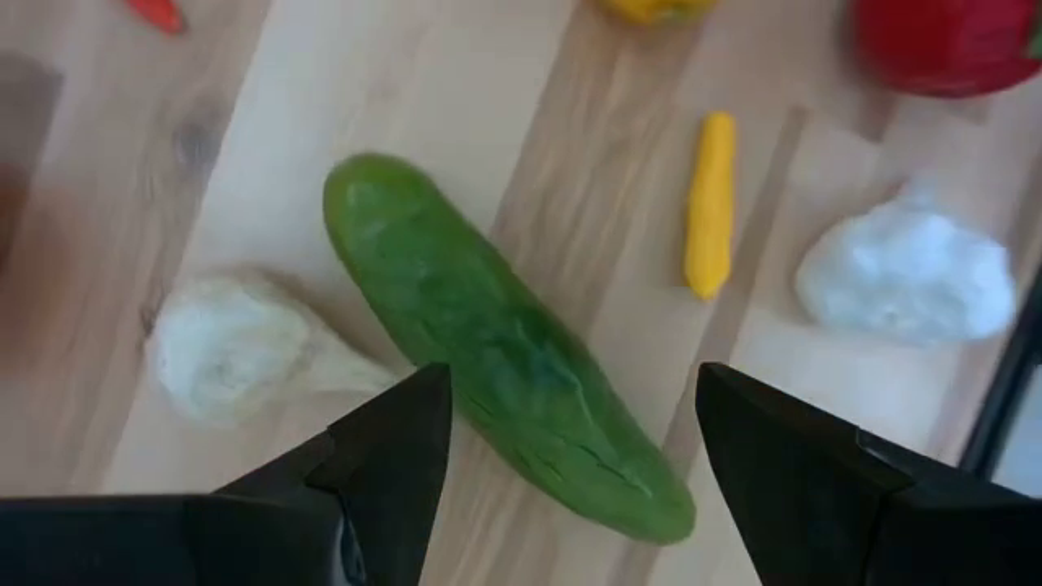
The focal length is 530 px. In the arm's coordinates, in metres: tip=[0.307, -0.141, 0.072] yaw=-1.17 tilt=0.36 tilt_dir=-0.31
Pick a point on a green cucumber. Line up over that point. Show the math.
Green cucumber: at (495, 352)
Going straight down, the gripper lands at: (529, 355)
Gap right in the picture ≈ -0.009 m
Gap up in the picture ≈ 0.001 m
Picture right, in the arm's axes = (cos(yaw), sin(yaw)) = (cos(-1.17), sin(-1.17)) = (0.390, -0.921)
Picture up, in the arm's axes = (-sin(yaw), cos(yaw)) = (0.921, 0.390)
Move = gap right · picture right + gap up · picture up = -0.009 · (0.390, -0.921) + 0.001 · (0.921, 0.390) = (-0.003, 0.009) m
Goal = tip + move = (0.307, -0.141) + (-0.003, 0.009) = (0.304, -0.132) m
Distance to move = √((-0.003)² + 0.009²) = 0.009 m
Lined up before moving (within 0.02 m)? 0.009 < 0.02, so yes
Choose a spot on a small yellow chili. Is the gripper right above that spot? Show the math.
Small yellow chili: at (707, 205)
Going straight down, the gripper lands at: (529, 355)
Gap right in the picture ≈ 0.070 m
Gap up in the picture ≈ 0.045 m
Picture right, in the arm's axes = (cos(yaw), sin(yaw)) = (cos(-1.17), sin(-1.17)) = (0.390, -0.921)
Picture up, in the arm's axes = (-sin(yaw), cos(yaw)) = (0.921, 0.390)
Move = gap right · picture right + gap up · picture up = 0.070 · (0.390, -0.921) + 0.045 · (0.921, 0.390) = (0.069, -0.047) m
Goal = tip + move = (0.307, -0.141) + (0.069, -0.047) = (0.376, -0.188) m
Distance to move = √(0.069² + (-0.047)²) = 0.083 m
Lined up (within 0.02 m)? 0.083 ≥ 0.02, so no
